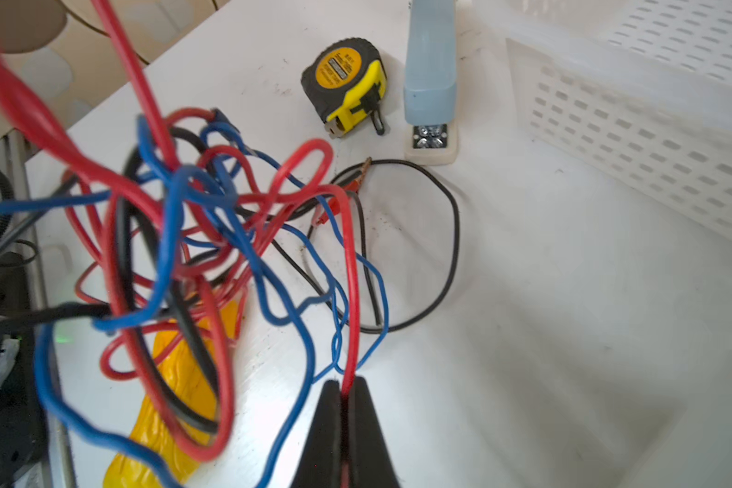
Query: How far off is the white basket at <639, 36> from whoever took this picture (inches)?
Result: roughly 9.3 in
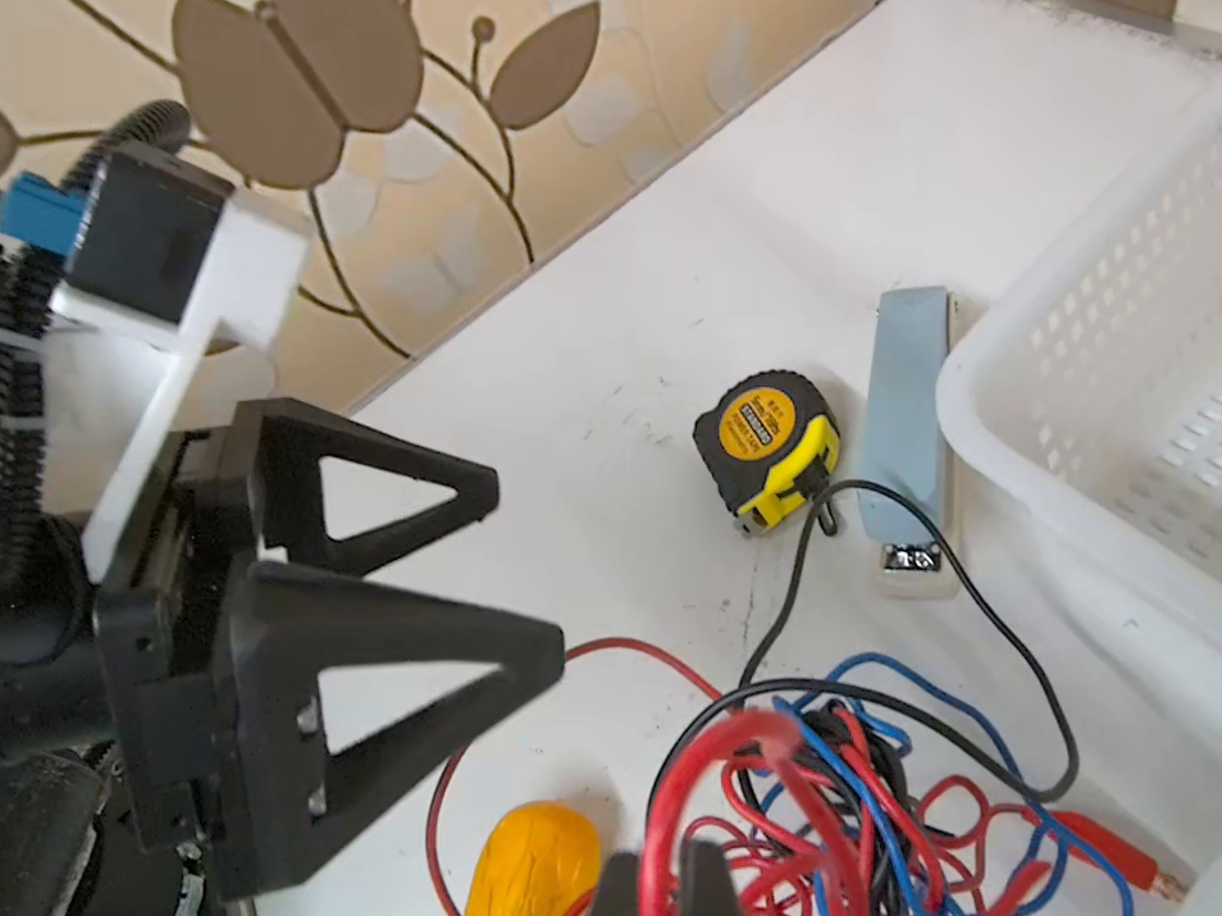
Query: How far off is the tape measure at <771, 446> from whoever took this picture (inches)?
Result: roughly 16.9 in
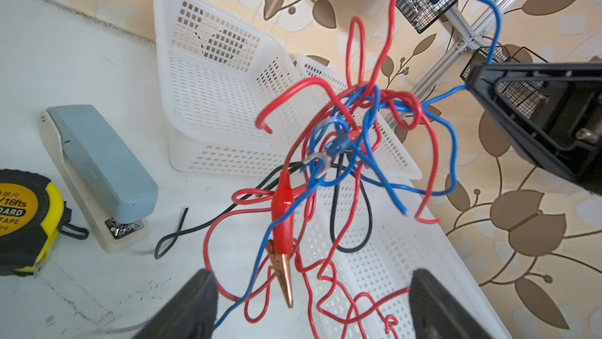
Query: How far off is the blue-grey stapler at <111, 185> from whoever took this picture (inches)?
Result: roughly 8.7 in
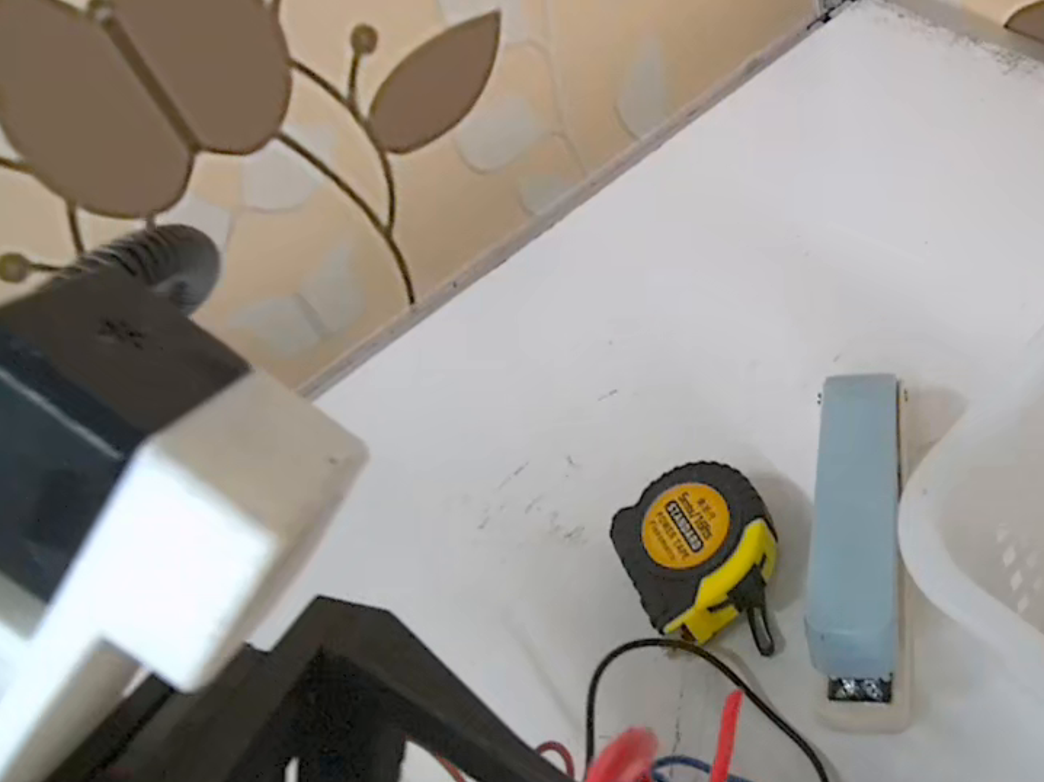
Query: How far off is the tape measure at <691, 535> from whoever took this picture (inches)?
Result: roughly 17.1 in
